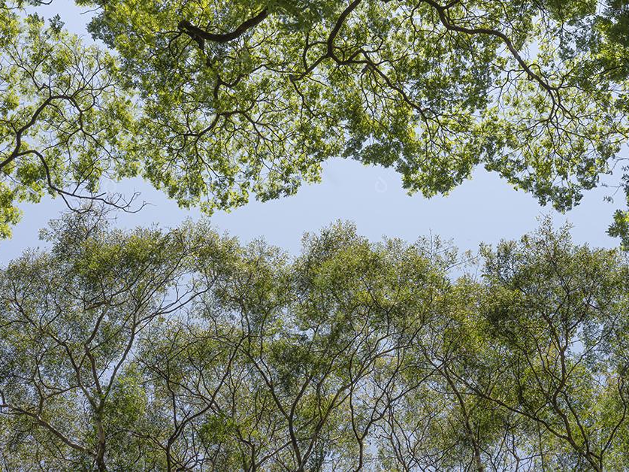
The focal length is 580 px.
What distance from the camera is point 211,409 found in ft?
53.1

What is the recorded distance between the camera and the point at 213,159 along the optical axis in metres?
11.7

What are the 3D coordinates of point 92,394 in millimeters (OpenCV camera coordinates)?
(-5961, 4278, 15752)

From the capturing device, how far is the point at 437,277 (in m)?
14.1

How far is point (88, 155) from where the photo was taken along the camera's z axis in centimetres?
1185

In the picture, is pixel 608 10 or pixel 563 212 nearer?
pixel 608 10

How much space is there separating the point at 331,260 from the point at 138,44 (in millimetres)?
6953

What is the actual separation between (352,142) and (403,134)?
0.96m

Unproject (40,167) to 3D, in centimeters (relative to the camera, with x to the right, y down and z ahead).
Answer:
(-556, -140, 1193)

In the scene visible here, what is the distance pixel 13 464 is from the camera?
16.9m

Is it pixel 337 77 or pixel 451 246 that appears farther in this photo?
pixel 451 246

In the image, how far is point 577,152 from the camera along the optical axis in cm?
1003

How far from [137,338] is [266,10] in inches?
455

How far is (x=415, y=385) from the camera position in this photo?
15790 millimetres

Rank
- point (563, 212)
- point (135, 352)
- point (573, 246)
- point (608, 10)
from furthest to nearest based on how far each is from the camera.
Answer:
point (135, 352) → point (573, 246) → point (563, 212) → point (608, 10)

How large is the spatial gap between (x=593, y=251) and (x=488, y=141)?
5.41m

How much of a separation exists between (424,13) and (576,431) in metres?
10.9

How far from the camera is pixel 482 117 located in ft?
35.3

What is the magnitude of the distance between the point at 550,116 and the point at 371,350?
716 cm

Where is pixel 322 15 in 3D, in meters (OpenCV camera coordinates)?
(0.09, -2.70, 7.10)

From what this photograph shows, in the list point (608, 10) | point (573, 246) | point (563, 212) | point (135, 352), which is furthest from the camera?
point (135, 352)

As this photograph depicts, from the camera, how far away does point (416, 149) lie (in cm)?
1092
